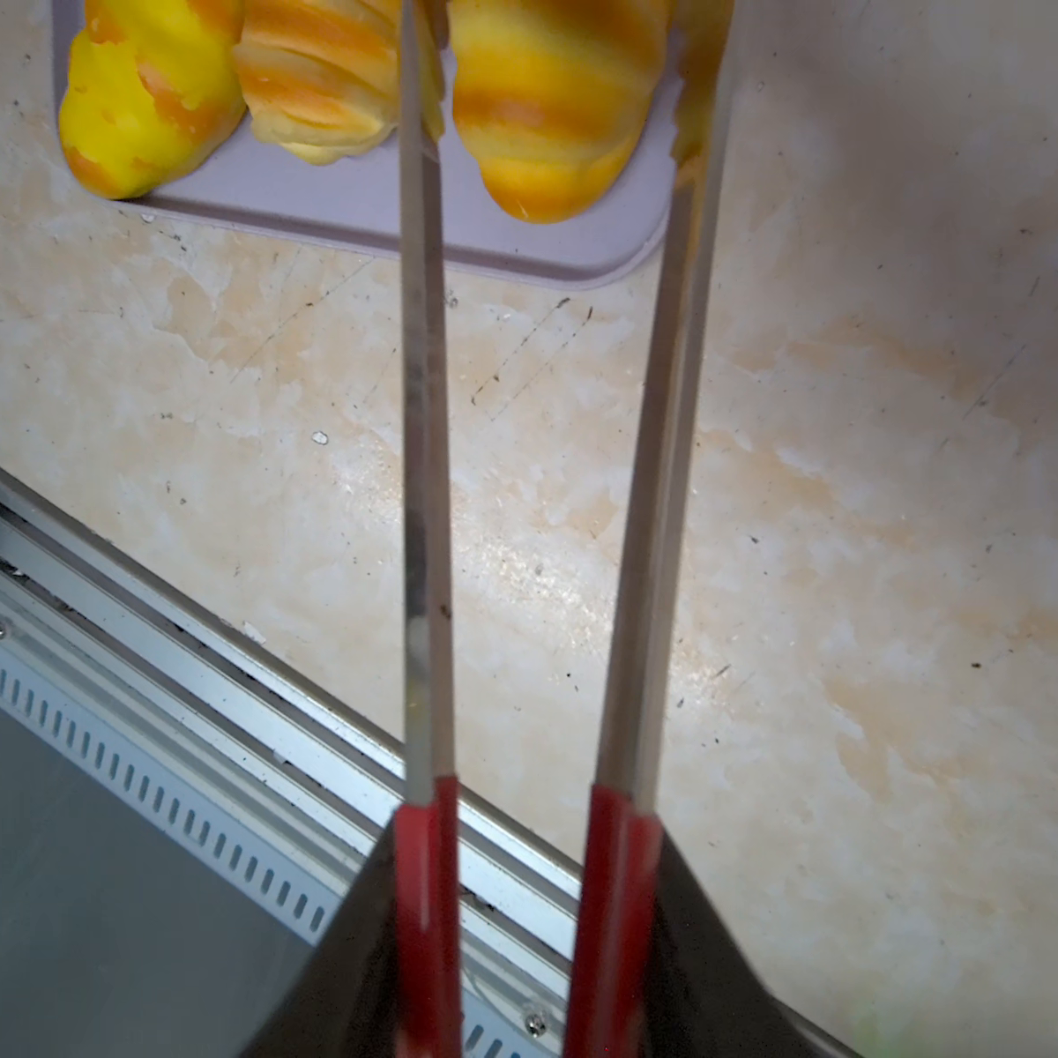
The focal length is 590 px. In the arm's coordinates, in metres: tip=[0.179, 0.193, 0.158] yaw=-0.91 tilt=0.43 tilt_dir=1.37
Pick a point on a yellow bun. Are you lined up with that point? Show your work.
Yellow bun: at (153, 104)
Going straight down, the gripper lands at: (514, 855)
Gap right in the picture: about -0.166 m
Gap up in the picture: about 0.171 m
Picture right, in the arm's axes = (cos(yaw), sin(yaw)) = (cos(-0.91), sin(-0.91)) = (0.614, -0.790)
Picture up, in the arm's axes = (-sin(yaw), cos(yaw)) = (0.790, 0.614)
Move = gap right * picture right + gap up * picture up = -0.166 * (0.614, -0.790) + 0.171 * (0.790, 0.614) = (0.033, 0.236) m
New position = tip + move = (0.179, 0.193) + (0.033, 0.236) = (0.212, 0.429) m
Distance to move = sqrt(0.033^2 + 0.236^2) = 0.238 m
Lined up (within 0.02 m)? 0.238 >= 0.02, so no
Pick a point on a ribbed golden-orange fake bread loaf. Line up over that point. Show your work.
Ribbed golden-orange fake bread loaf: at (559, 63)
Going straight down, the gripper lands at: (514, 855)
Gap right in the picture: about -0.014 m (measured in the arm's xy plane; from this camera angle, the point appears right of the landing spot)
Gap up in the picture: about 0.156 m
Picture right, in the arm's axes = (cos(yaw), sin(yaw)) = (cos(-0.91), sin(-0.91)) = (0.614, -0.790)
Picture up, in the arm's axes = (-sin(yaw), cos(yaw)) = (0.790, 0.614)
Move = gap right * picture right + gap up * picture up = -0.014 * (0.614, -0.790) + 0.156 * (0.790, 0.614) = (0.115, 0.107) m
New position = tip + move = (0.179, 0.193) + (0.115, 0.107) = (0.294, 0.300) m
Distance to move = sqrt(0.115^2 + 0.107^2) = 0.157 m
Lined up already (within 0.02 m)? 0.157 >= 0.02, so no
